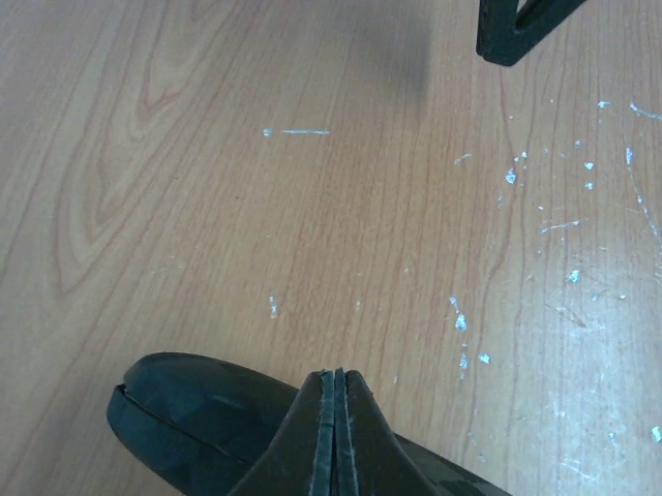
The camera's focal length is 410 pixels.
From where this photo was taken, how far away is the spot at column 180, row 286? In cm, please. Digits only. 17.2
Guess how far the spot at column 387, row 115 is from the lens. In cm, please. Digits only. 21.3
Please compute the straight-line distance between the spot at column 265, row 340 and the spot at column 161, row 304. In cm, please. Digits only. 4.6
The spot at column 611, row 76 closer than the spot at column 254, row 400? no
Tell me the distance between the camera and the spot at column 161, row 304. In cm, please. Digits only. 16.9
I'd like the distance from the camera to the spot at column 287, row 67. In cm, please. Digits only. 22.2
